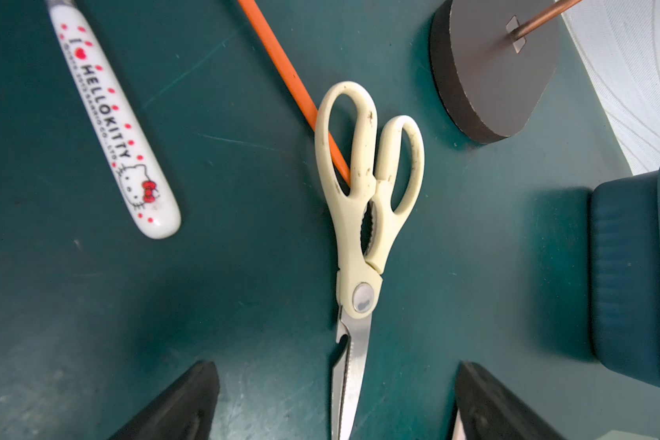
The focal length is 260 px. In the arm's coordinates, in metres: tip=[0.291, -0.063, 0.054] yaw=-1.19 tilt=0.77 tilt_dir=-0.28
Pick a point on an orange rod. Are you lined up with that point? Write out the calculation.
Orange rod: pixel (291, 81)
Where the gripper would land if lowered vertically: (293, 344)
Offset right in the picture ≈ -0.007 m
Offset up in the picture ≈ 0.126 m
Picture right, in the arm's axes = (cos(yaw), sin(yaw)) = (cos(-1.19), sin(-1.19)) = (0.372, -0.928)
Picture up, in the arm's axes = (-sin(yaw), cos(yaw)) = (0.928, 0.372)
Move = offset right * picture right + offset up * picture up = -0.007 * (0.372, -0.928) + 0.126 * (0.928, 0.372) = (0.114, 0.053) m
Goal = tip + move = (0.291, -0.063) + (0.114, 0.053) = (0.405, -0.010) m
Distance to move = sqrt(0.114^2 + 0.053^2) = 0.126 m
Lined up (within 0.02 m)? 0.126 >= 0.02, so no
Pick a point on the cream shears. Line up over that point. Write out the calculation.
Cream shears: pixel (356, 229)
Where the gripper would land if lowered vertically: (293, 344)
Offset right in the picture ≈ 0.030 m
Offset up in the picture ≈ 0.055 m
Picture right, in the arm's axes = (cos(yaw), sin(yaw)) = (cos(-1.19), sin(-1.19)) = (0.372, -0.928)
Picture up, in the arm's axes = (-sin(yaw), cos(yaw)) = (0.928, 0.372)
Move = offset right * picture right + offset up * picture up = 0.030 * (0.372, -0.928) + 0.055 * (0.928, 0.372) = (0.062, -0.007) m
Goal = tip + move = (0.291, -0.063) + (0.062, -0.007) = (0.353, -0.070) m
Distance to move = sqrt(0.062^2 + (-0.007)^2) = 0.062 m
Lined up before moving (within 0.02 m)? 0.062 >= 0.02, so no
